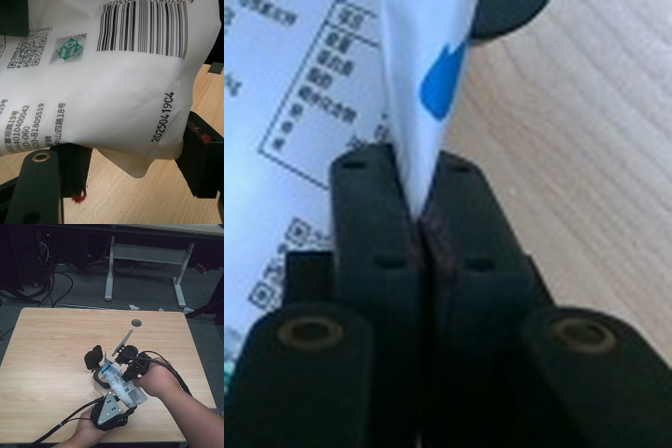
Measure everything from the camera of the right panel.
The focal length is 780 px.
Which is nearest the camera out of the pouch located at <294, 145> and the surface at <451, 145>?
pouch located at <294, 145>
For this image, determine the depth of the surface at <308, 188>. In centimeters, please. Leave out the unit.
11.7
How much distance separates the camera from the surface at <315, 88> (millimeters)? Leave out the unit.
112
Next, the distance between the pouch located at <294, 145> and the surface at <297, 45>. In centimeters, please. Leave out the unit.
1.5
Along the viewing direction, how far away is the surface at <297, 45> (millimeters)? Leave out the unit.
111
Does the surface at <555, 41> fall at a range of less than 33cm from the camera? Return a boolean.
true
